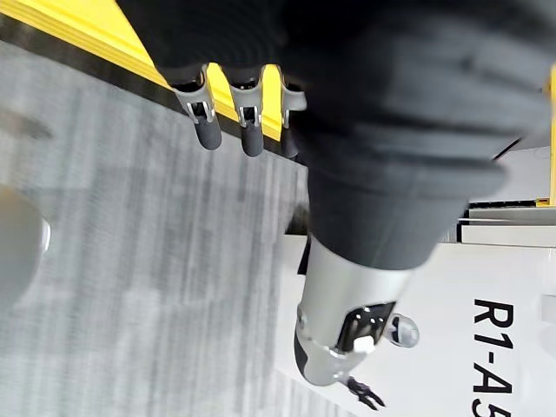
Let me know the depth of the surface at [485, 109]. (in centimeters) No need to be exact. 5 cm or so.
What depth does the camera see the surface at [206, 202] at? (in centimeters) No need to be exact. 65 cm or so.
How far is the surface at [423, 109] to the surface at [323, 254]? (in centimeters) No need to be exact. They're about 4 cm apart.
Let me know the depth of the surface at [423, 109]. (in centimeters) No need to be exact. It's about 5 cm away.
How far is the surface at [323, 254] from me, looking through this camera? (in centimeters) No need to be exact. I'd say 7 cm.
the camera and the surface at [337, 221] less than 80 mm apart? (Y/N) Y
